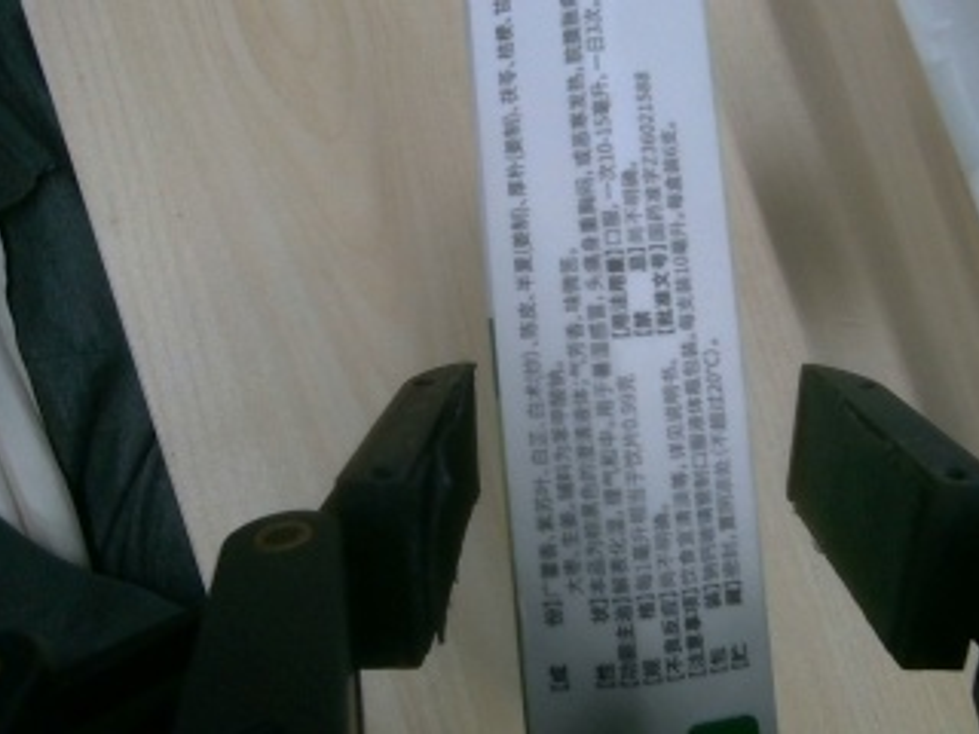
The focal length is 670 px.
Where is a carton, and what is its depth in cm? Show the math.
Pixel: (616, 230)
Endpoints: (495, 378), (742, 356)
Apparent size = √((742 - 495)² + (378 - 356)²) = 248 px
True size ≈ 2.7 cm
Distance = focal length · true size / apparent size = 670 · 2.7 / 248 = 7.3 cm
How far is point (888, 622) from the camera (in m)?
0.076
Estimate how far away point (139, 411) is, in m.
0.250
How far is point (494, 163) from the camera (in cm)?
7.3
